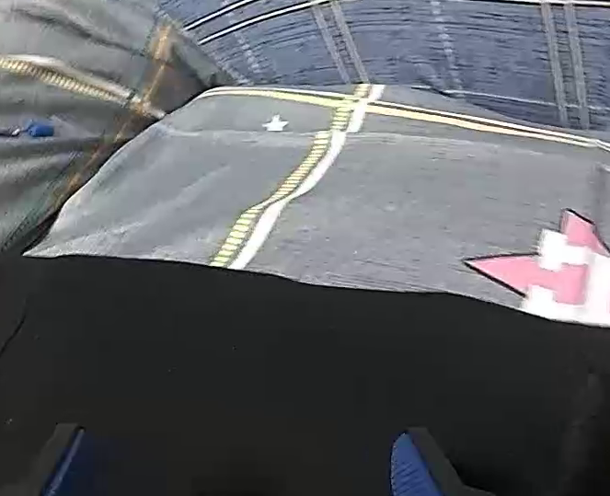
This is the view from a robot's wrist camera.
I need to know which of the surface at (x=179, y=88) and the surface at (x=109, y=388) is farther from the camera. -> the surface at (x=179, y=88)
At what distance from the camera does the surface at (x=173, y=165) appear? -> about 359 mm
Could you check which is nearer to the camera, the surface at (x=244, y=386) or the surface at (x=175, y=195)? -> the surface at (x=244, y=386)
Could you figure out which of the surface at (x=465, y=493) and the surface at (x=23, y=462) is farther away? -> the surface at (x=23, y=462)
